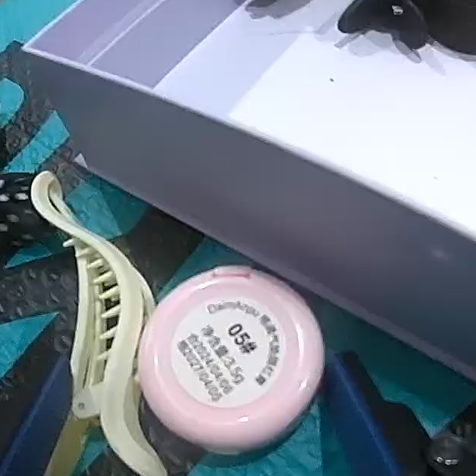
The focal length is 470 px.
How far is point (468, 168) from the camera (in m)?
0.143
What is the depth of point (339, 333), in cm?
13.1
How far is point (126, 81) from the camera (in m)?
0.110
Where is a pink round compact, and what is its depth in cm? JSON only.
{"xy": [232, 346], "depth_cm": 11.5}
